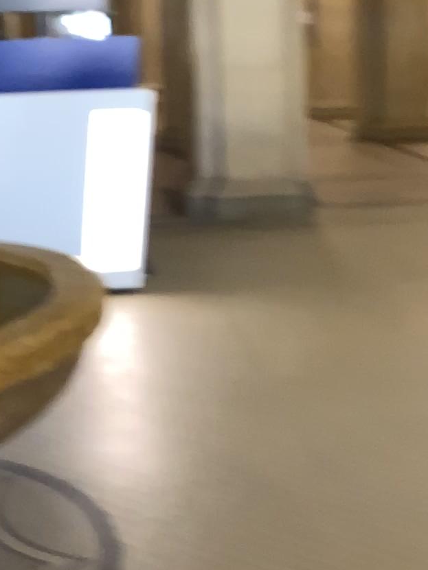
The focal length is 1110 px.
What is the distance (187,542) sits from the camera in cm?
325

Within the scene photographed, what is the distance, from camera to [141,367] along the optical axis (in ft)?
15.9

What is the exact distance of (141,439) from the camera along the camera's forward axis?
13.3 feet

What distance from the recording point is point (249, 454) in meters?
3.88

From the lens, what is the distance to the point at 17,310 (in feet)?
10.3
